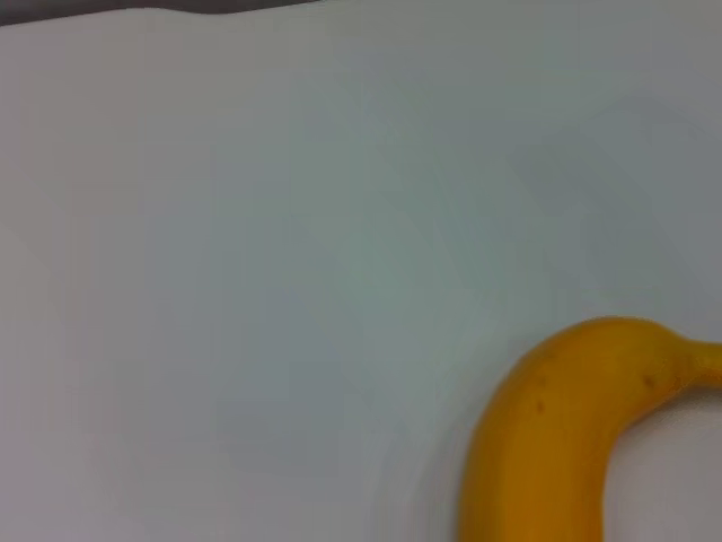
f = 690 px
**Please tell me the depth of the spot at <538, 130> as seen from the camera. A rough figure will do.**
32 centimeters

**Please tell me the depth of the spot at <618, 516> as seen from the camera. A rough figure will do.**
22 centimeters

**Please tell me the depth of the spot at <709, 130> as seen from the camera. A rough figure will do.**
33 centimeters

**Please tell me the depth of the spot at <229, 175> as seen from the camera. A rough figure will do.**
29 centimeters

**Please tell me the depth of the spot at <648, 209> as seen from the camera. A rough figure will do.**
30 centimeters

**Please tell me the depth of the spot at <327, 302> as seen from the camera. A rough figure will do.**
26 centimeters

